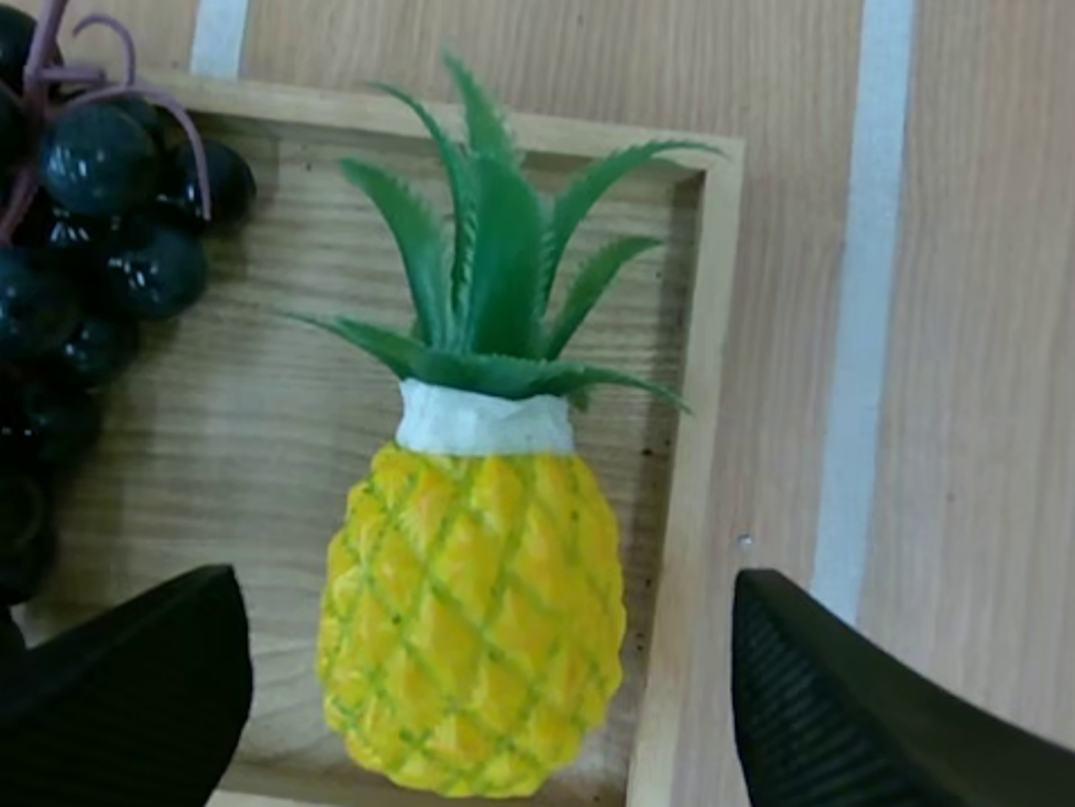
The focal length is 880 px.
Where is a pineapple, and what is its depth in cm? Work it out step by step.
Location: (469, 659)
Opposite edges: (479, 85), (515, 796)
Apparent size = √((515 − 479)² + (796 − 85)²) = 712 px
True size ≈ 12.2 cm
Depth = focal length × true size / apparent size = 880 × 12.2 / 712 = 15.1 cm
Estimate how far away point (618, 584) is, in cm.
16.3
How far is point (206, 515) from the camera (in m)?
0.202
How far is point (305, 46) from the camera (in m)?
0.215
